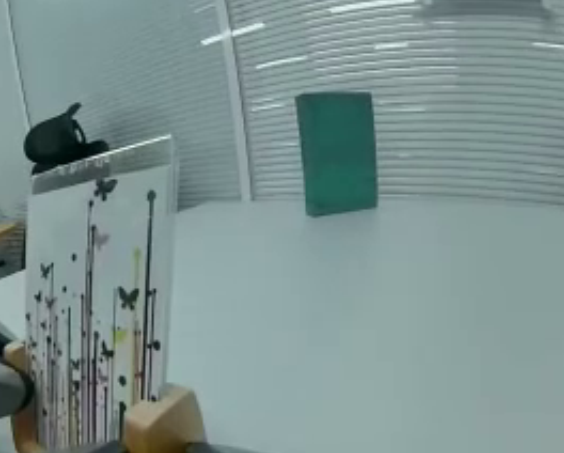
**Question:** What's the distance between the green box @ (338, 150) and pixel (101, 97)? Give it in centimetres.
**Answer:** 96.3

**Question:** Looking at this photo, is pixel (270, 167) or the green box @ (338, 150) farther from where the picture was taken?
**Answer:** pixel (270, 167)

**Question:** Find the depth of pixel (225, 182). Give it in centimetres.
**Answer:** 106.2

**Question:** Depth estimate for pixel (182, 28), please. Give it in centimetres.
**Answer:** 97.5

